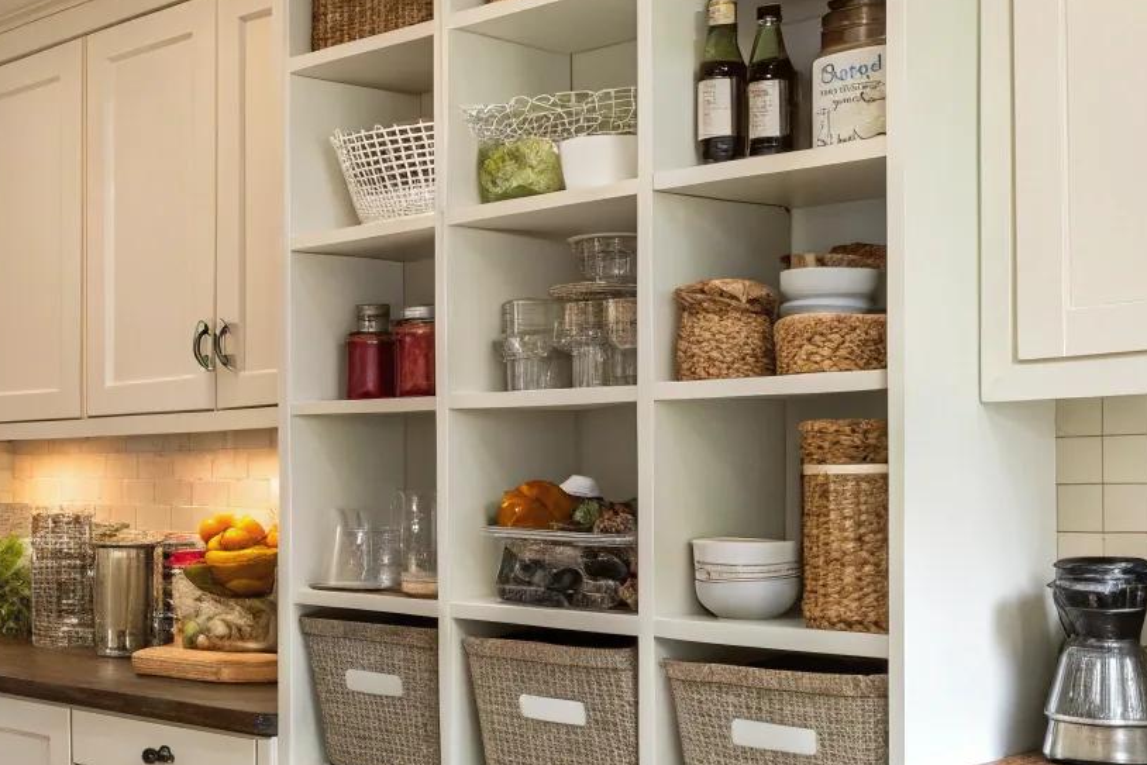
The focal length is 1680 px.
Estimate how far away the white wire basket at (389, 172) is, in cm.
274.6
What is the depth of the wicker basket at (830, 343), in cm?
216.4
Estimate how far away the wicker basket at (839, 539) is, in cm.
211.7
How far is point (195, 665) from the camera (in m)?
3.232
